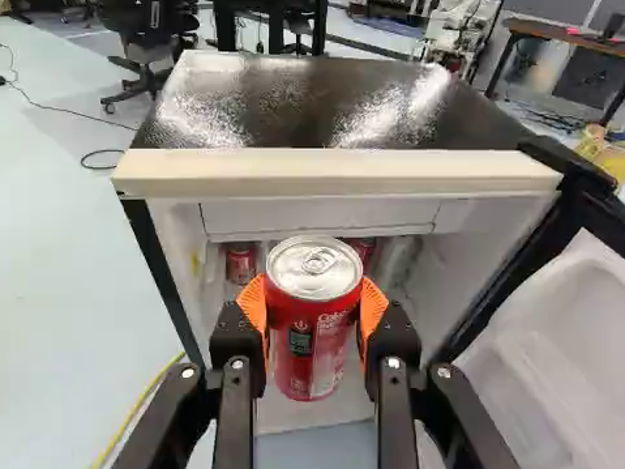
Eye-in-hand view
What's the depth of the open door at pixel (613, 371) in this frame? 11.8in
What's the depth of the fridge at pixel (334, 171) in this frame? 11.4in
What's the depth of the red can at pixel (311, 349) in this frame? 5.4in
What's the depth of the surface at (595, 259) in this frame? 11.5in
What's the depth of the surface at (603, 15) in this frame? 92.1in
What's the depth of the surface at (570, 133) in this frame? 98.7in
